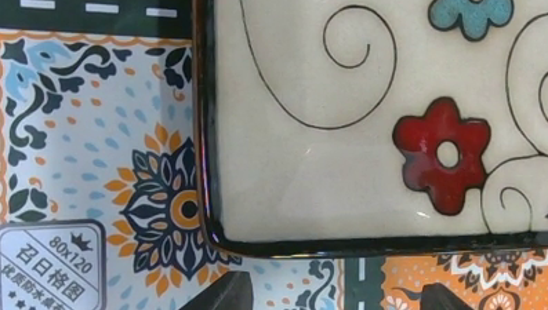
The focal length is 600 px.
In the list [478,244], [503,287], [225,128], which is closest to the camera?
[225,128]

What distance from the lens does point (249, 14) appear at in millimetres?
178

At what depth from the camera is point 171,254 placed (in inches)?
7.33

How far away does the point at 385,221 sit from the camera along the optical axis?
18.9cm

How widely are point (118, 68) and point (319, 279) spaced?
0.091 meters

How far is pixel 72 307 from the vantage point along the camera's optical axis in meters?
0.178

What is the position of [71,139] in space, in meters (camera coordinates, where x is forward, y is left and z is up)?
(0.178, 0.057, 0.004)

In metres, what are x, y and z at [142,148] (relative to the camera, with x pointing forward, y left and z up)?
(0.183, 0.038, 0.002)

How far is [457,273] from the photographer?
21.5 centimetres

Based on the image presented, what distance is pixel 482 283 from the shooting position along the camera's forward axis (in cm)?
21.8

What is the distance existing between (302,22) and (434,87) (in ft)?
0.164

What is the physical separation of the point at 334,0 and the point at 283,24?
0.019 m

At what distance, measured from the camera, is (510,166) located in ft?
0.679

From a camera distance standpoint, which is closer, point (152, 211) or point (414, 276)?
point (152, 211)

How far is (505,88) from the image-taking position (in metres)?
0.208

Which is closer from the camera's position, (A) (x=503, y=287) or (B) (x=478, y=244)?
(B) (x=478, y=244)

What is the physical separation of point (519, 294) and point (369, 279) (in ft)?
0.222

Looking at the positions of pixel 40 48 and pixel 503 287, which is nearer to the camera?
pixel 40 48

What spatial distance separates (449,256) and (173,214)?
0.332 ft

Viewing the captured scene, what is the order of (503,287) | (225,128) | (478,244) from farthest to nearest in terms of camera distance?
(503,287) → (478,244) → (225,128)

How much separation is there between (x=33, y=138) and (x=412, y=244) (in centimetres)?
11.7

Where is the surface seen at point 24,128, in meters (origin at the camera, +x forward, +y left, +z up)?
(0.174, 0.069, 0.007)

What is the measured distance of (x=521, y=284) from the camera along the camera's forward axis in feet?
0.733
